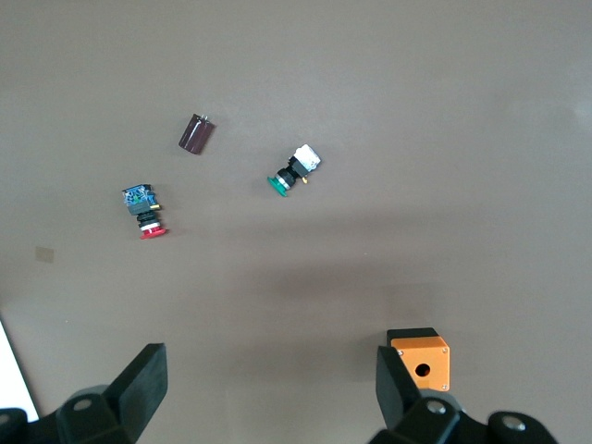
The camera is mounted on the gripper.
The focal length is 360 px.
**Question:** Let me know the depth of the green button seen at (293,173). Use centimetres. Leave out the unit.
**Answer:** 51.9

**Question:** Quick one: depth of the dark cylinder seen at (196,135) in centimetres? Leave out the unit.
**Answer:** 51.2

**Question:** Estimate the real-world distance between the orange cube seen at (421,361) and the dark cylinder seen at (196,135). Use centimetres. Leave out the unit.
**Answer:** 46.2

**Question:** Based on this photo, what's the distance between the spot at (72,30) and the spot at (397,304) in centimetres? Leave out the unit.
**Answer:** 63.5

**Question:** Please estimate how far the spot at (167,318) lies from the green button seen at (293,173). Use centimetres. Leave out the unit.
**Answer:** 31.4

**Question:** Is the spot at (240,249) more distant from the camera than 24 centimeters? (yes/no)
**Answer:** yes

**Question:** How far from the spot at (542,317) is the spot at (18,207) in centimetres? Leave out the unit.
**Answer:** 84.8

